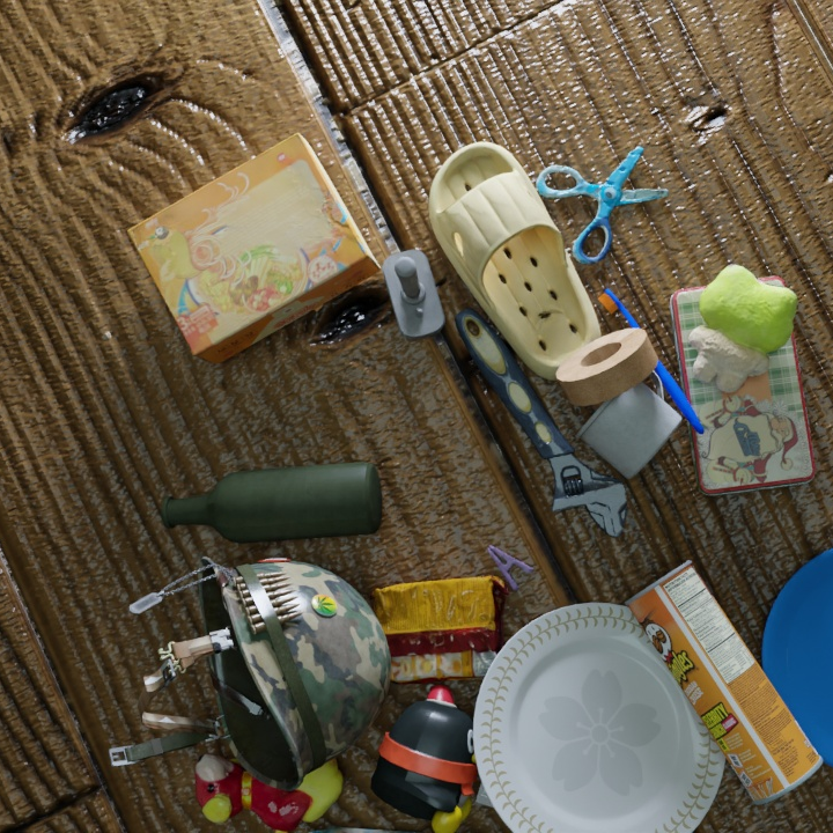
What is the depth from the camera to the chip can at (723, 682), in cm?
98.8
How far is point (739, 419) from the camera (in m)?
1.012
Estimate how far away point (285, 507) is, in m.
0.997
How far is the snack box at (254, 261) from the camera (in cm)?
105.2
